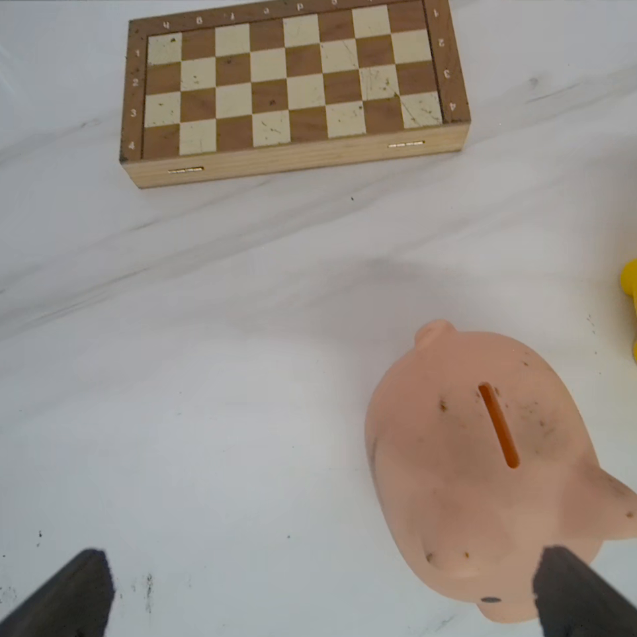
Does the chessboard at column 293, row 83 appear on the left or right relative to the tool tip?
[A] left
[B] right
[A]

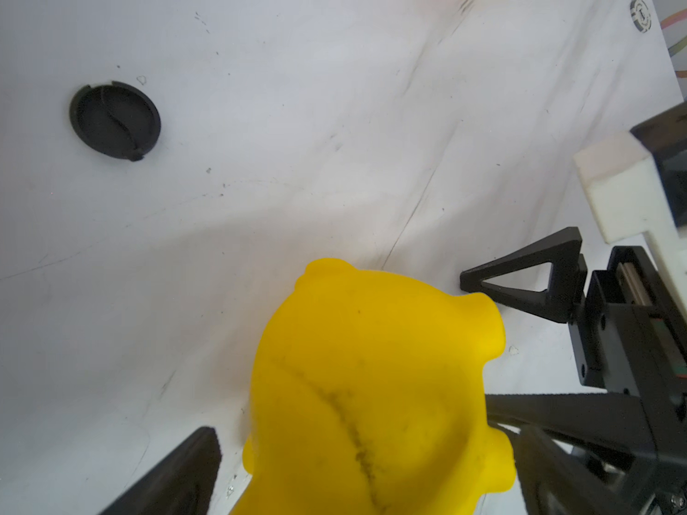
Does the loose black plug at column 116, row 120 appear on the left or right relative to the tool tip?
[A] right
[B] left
[B]

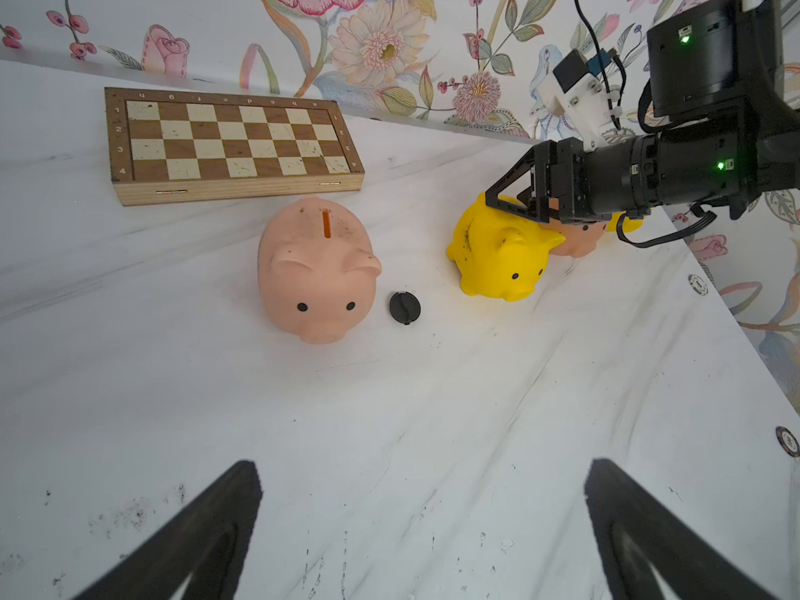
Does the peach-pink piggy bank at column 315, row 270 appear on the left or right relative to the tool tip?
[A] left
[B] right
[A]

